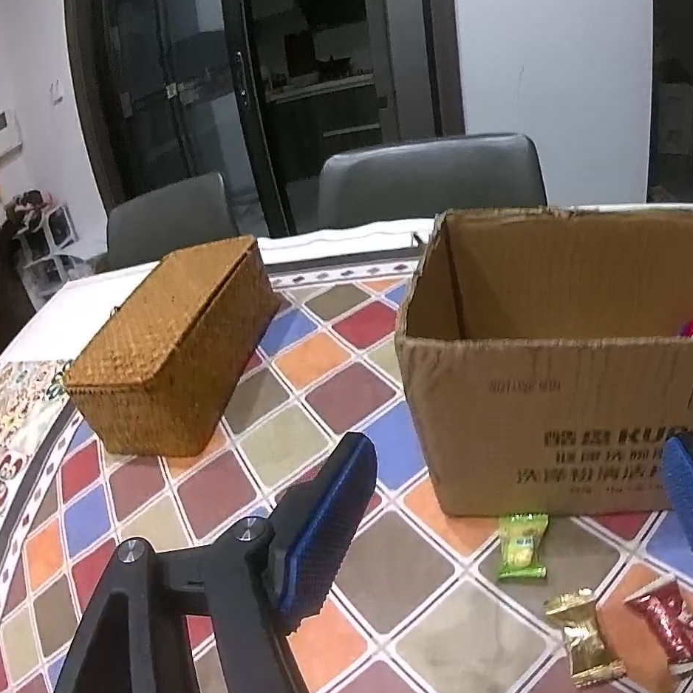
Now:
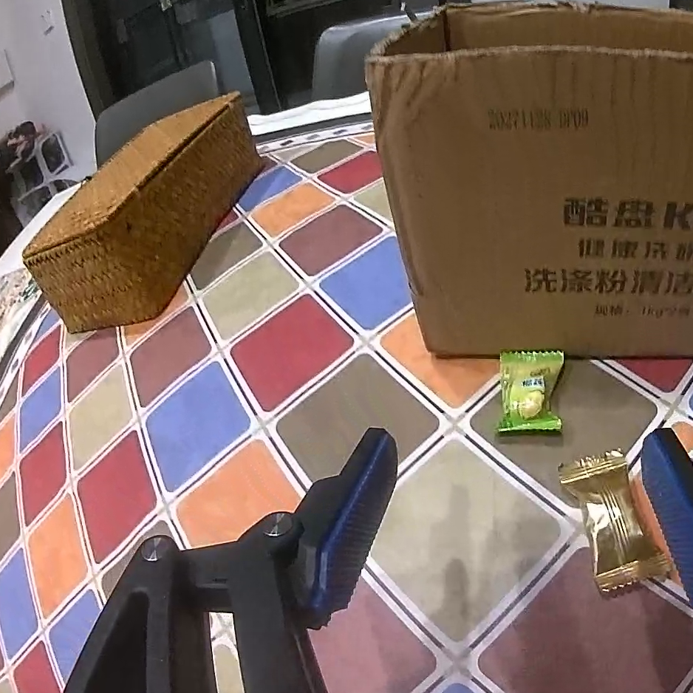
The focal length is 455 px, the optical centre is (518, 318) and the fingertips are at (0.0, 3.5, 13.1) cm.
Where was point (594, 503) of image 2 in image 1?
[570, 627]
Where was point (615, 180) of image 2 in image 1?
[581, 419]
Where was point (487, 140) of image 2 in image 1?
[487, 398]
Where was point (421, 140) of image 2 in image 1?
[439, 397]
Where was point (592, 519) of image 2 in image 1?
[568, 638]
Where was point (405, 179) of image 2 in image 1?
[428, 420]
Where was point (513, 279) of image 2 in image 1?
[508, 475]
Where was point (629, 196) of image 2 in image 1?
[592, 427]
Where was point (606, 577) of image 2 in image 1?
[578, 677]
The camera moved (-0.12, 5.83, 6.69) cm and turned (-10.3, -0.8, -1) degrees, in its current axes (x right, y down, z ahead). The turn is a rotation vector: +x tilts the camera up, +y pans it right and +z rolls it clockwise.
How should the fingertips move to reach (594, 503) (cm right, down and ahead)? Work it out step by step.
Match in image 1: (570, 627)
Lens distortion: too large to triangulate
Estimated depth ≈ 16.7 cm
Right of the camera ≈ 3.0 cm
Down from the camera ≈ 7.3 cm
From the fingertips = (right, down, depth) - fingertips = (3.0, 7.3, 16.7) - (0.0, 3.5, 13.1) = (3.0, 3.8, 3.6) cm
Between the fingers? no
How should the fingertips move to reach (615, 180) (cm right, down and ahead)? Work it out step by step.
Match in image 1: (581, 419)
Lens distortion: small
Without the rotation = (581, 419) rotated by (10.3, 0.8, 1) degrees = (585, 337)
Disparity in y = 337 - 180 = 157 px
Pixels from centre = 337 - 318 = 19 px
Depth = (focal length * move down - pixels from centre * move ahead) / disparity = (455 * 5.83 - 19 * 6.69) / 157 = (2652.65 - 127.11) / 157 = 2525.54 / 157 = 16.1 cm
Right of the camera ≈ 3.6 cm
Down from the camera ≈ -5.1 cm
From the fingertips = (right, down, depth) - fingertips = (3.6, -5.1, 16.1) - (0.0, 3.5, 13.1) = (3.6, -8.6, 3.0) cm
Between the fingers? no
